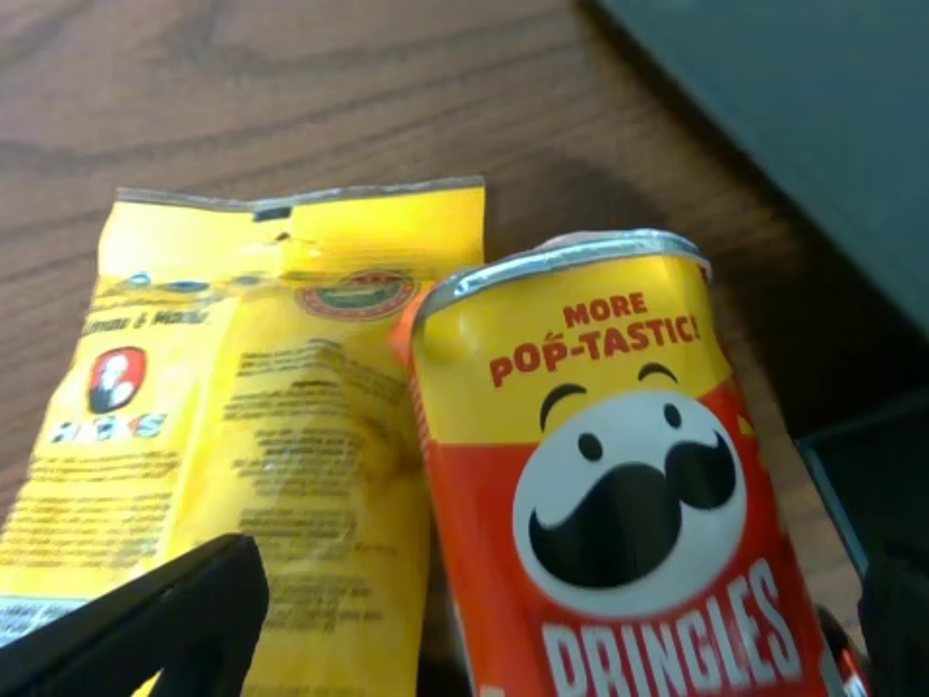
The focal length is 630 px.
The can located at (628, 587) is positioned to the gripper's right.
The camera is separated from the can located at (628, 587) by 9.5 cm.
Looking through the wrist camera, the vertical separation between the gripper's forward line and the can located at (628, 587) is 0.2 cm down.
